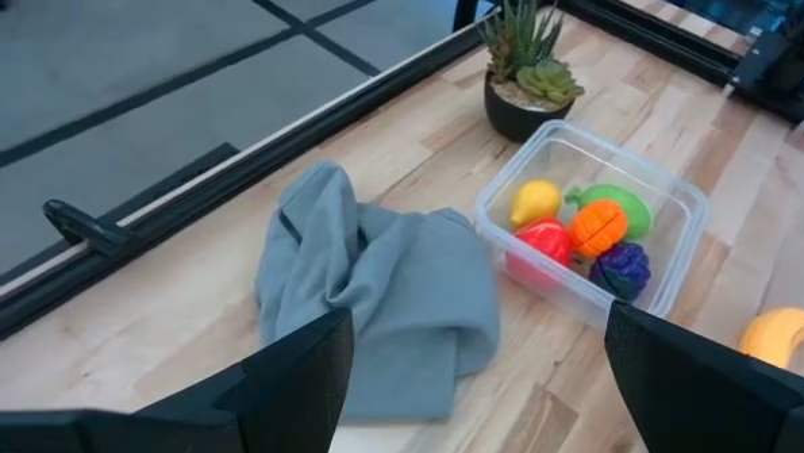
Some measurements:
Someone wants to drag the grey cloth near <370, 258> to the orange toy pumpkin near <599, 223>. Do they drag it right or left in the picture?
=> right
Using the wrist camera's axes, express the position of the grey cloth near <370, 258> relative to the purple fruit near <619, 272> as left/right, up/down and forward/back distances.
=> 198 millimetres to the left, 13 millimetres up, 52 millimetres back
